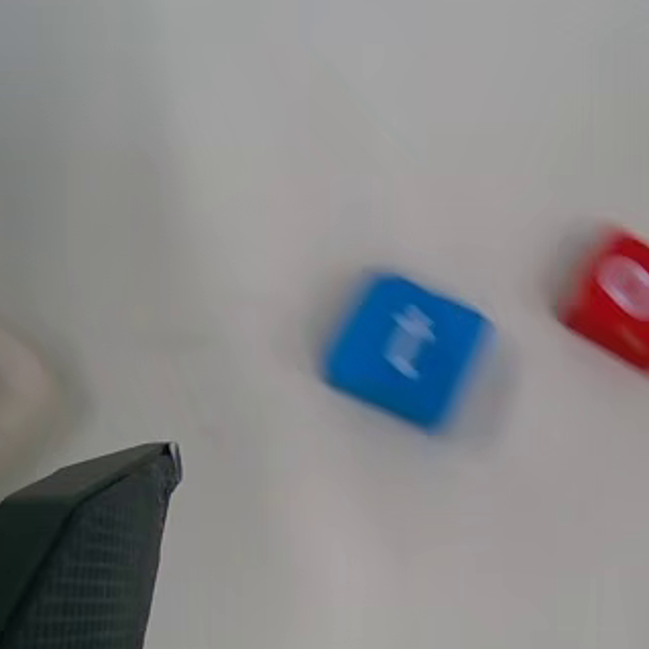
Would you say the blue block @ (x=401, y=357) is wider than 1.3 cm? Yes.
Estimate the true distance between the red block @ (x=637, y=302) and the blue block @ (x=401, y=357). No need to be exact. 6 cm.
